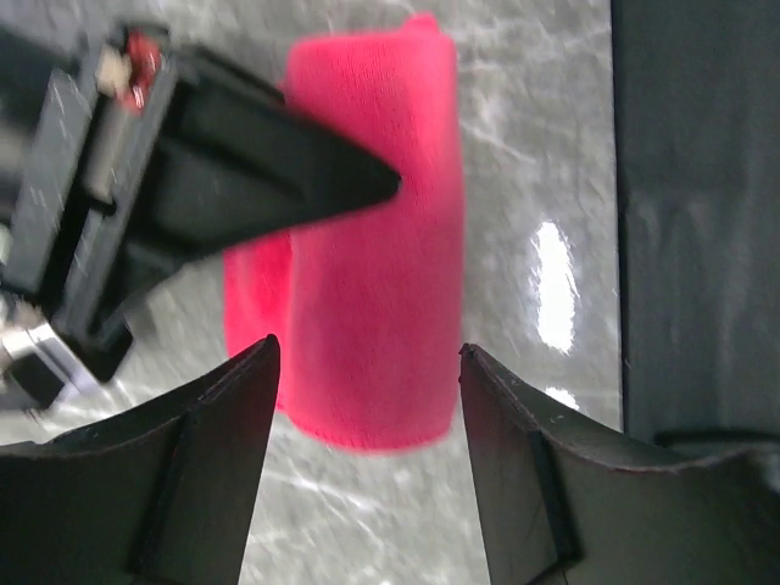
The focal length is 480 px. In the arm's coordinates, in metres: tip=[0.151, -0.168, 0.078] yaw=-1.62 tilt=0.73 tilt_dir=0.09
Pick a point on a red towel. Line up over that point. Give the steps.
Red towel: pixel (356, 291)
Where the gripper would land: (377, 338)
Gap right in the picture: about -0.008 m
Gap up in the picture: about 0.016 m
Picture right, in the arm's axes = (cos(yaw), sin(yaw)) = (cos(-1.62), sin(-1.62)) = (-0.049, -0.999)
Picture up, in the arm's axes = (-sin(yaw), cos(yaw)) = (0.999, -0.049)
Move = gap right * picture right + gap up * picture up = -0.008 * (-0.049, -0.999) + 0.016 * (0.999, -0.049) = (0.016, 0.007) m
Goal = tip + move = (0.151, -0.168) + (0.016, 0.007) = (0.167, -0.161) m
Distance to move = sqrt(0.016^2 + 0.007^2) = 0.017 m
Lined up before the move (within 0.02 m)? 0.017 < 0.02, so yes
